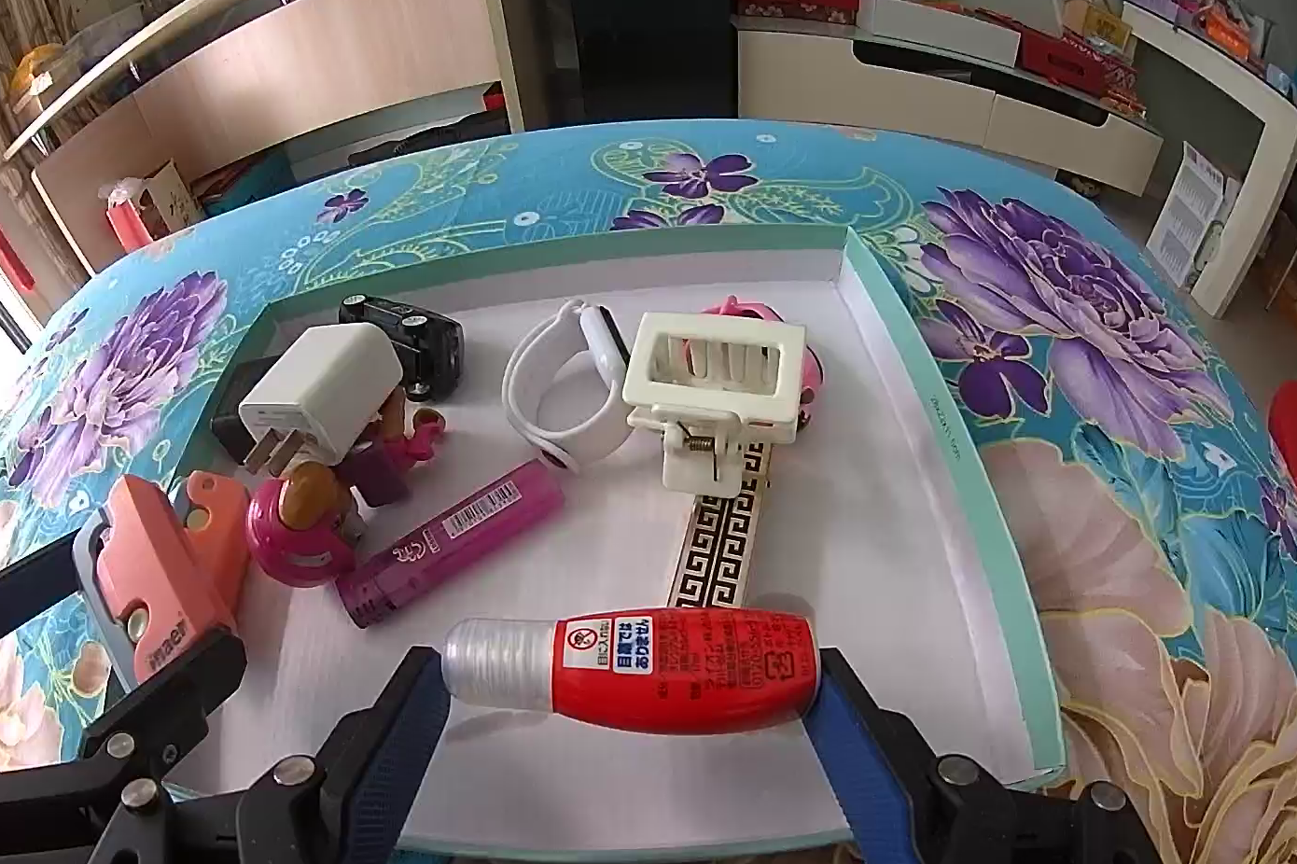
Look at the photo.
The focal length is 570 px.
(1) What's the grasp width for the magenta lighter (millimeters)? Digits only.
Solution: 20
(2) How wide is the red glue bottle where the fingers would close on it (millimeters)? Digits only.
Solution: 24
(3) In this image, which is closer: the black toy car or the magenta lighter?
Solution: magenta lighter
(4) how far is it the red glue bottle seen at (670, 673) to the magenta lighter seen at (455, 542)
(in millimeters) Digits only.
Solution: 95
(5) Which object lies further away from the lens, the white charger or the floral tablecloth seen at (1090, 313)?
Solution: floral tablecloth
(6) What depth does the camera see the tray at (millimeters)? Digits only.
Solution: 176
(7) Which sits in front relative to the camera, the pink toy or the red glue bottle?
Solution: red glue bottle
